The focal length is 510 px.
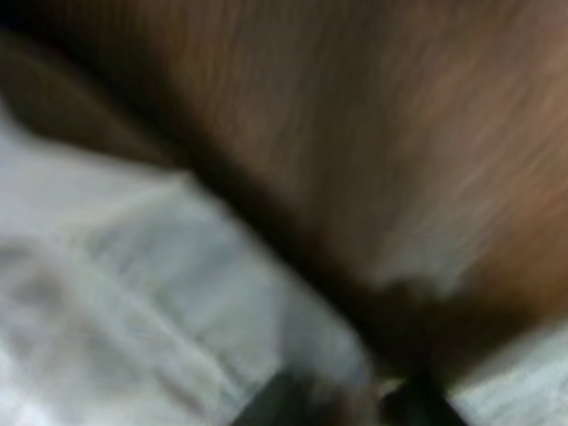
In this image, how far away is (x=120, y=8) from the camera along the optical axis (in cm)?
8.3

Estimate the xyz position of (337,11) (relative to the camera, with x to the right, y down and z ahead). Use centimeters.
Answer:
(0.7, -2.5, 6.2)

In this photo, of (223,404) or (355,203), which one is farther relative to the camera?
(223,404)

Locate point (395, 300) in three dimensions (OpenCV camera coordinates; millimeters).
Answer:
(19, 15, 85)

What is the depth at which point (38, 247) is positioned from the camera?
0.114 m

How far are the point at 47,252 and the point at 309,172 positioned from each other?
0.212 feet

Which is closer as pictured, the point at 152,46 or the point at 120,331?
the point at 152,46

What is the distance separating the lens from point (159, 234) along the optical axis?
0.096 m

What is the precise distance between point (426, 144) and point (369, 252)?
0.93 inches

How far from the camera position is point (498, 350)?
0.079 metres

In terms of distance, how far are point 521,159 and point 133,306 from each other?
3.15 inches

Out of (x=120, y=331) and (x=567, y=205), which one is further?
(x=120, y=331)

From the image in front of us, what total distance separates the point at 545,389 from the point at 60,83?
9.6 cm

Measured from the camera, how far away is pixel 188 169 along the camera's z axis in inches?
3.56

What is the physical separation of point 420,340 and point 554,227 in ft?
0.115

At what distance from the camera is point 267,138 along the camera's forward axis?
3.20 inches

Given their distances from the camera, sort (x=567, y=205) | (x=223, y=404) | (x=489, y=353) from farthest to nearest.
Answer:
(x=223, y=404), (x=489, y=353), (x=567, y=205)

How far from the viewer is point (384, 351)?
9.3 centimetres

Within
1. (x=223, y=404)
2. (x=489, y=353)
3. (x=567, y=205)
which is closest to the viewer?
(x=567, y=205)

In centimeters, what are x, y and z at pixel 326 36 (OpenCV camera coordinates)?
(0.6, -2.3, 6.5)

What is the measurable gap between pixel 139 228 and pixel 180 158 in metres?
0.017

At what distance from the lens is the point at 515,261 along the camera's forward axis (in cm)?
6.8

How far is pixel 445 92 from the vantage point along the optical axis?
6.0 cm
